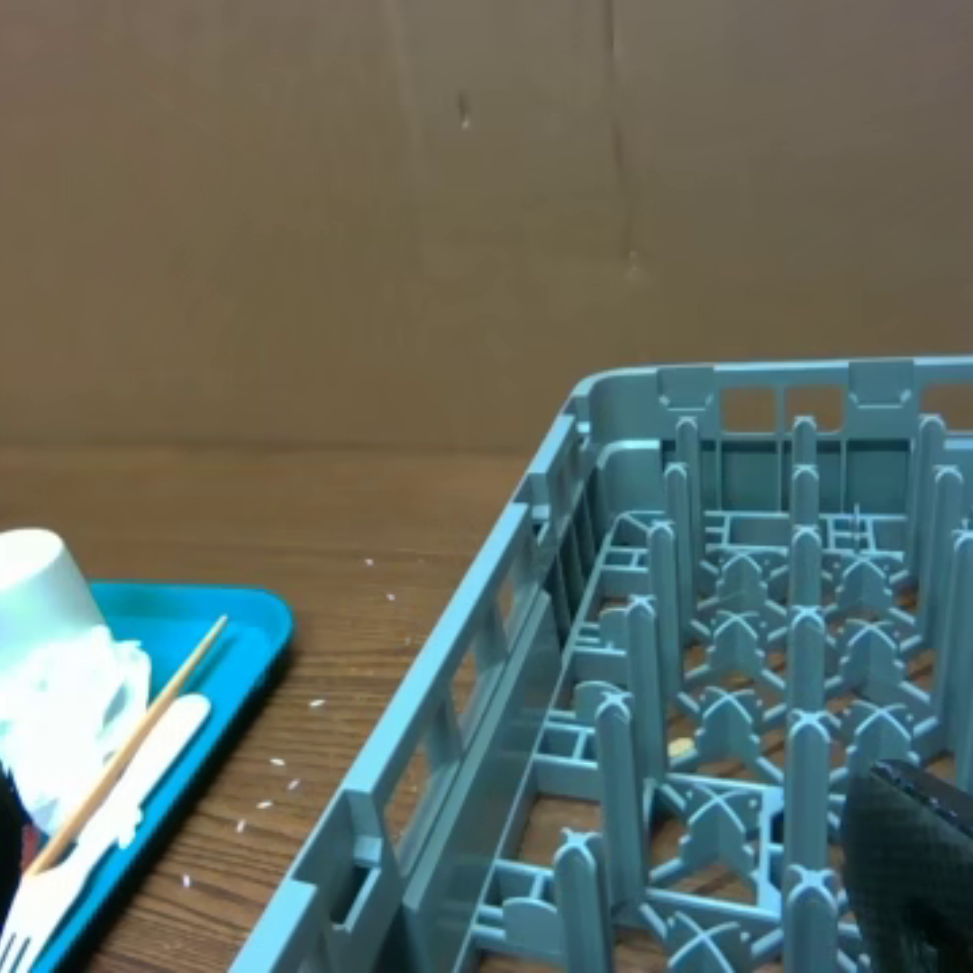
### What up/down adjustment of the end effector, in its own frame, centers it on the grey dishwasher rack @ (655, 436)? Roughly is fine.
4 in down

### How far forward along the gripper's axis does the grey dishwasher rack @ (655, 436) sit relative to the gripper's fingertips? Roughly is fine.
15 in

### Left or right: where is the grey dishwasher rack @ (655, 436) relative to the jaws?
right

